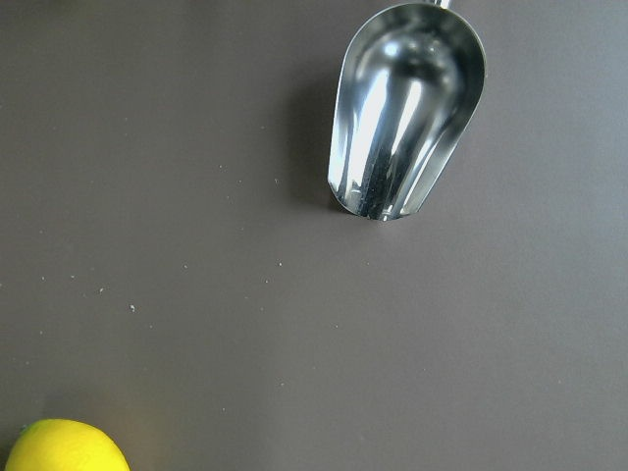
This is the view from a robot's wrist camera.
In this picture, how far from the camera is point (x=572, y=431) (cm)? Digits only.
32.5
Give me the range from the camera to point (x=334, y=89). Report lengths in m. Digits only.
0.352
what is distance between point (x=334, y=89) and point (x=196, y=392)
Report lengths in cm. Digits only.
25.1
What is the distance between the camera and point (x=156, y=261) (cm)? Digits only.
34.3
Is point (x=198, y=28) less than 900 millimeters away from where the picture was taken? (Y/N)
Y.
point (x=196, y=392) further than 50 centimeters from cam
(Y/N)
N.
